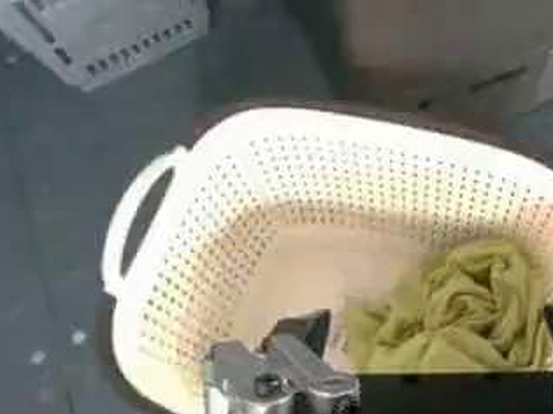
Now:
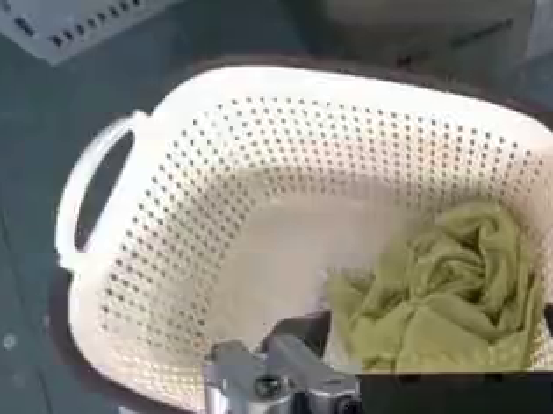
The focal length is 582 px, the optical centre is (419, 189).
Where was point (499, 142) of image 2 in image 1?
[512, 187]
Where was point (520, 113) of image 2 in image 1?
[532, 160]
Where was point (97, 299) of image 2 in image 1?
[135, 323]
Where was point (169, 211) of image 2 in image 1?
[200, 240]
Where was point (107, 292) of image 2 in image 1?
[144, 316]
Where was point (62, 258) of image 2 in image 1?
[106, 285]
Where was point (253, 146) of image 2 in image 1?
[279, 180]
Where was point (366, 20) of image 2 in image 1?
[390, 65]
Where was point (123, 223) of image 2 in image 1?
[161, 252]
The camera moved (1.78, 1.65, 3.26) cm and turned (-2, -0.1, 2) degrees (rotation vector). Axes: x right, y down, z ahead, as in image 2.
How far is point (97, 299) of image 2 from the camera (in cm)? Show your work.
Match in image 1: (135, 323)
Lens distortion: small
Corrected for the turn = (135, 323) rotated by (2, 0.1, -2) degrees = (143, 311)
Parallax in x = 143 - 97 = 46 px
Pixels from centre = 143 - 419 = -276 px
Depth = (focal length × move right - pixels from centre × move ahead) / parallax = (582 × 1.78 - (-276) × 3.26) / 46 = (1035.96 - (-899.76)) / 46 = 1935.72 / 46 = 42.1 cm
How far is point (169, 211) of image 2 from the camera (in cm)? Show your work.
Match in image 1: (200, 240)
Lens distortion: small
Corrected for the turn = (200, 240) rotated by (2, 0.1, -2) degrees = (203, 227)
Parallax in x = 203 - 169 = 34 px
Pixels from centre = 203 - 419 = -216 px
Depth = (focal length × move right - pixels from centre × move ahead) / parallax = (582 × 1.78 - (-216) × 3.26) / 34 = (1035.96 - (-704.16)) / 34 = 1740.12 / 34 = 51.2 cm
